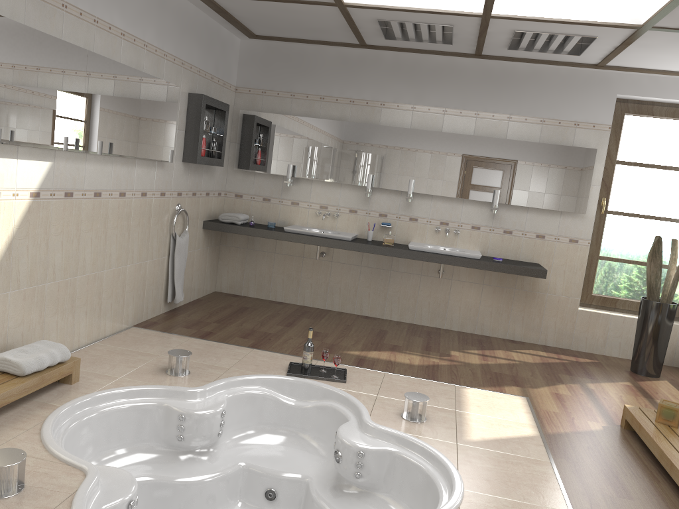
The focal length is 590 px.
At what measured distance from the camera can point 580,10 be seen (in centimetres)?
381

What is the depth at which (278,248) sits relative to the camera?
6.08m

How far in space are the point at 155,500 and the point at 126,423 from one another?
45 cm

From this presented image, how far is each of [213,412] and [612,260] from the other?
415 centimetres

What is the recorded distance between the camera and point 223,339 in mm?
4556

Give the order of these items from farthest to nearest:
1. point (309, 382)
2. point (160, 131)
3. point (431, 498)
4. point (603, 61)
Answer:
point (603, 61), point (160, 131), point (309, 382), point (431, 498)

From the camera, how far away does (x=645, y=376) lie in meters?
5.02

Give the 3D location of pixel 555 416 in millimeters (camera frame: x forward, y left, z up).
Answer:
(3798, -1398, -1047)

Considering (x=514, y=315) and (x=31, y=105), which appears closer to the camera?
(x=31, y=105)

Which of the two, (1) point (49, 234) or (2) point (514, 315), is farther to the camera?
(2) point (514, 315)

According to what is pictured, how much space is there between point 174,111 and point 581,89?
363 centimetres

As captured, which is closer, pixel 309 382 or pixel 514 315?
pixel 309 382

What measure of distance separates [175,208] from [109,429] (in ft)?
7.44

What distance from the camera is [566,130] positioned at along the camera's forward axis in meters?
5.46

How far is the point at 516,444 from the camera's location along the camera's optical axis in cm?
328

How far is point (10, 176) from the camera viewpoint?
10.2 feet

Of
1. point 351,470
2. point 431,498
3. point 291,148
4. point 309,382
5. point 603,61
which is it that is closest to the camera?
point 431,498

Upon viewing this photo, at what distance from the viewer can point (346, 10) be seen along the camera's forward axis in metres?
4.40

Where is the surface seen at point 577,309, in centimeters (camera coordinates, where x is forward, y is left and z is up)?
(560, -226, -52)

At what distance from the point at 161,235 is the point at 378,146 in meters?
2.22

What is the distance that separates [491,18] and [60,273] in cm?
339

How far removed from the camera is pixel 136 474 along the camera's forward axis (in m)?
3.22

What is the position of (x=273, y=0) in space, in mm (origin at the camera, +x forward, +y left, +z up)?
(4391, 493, 1899)
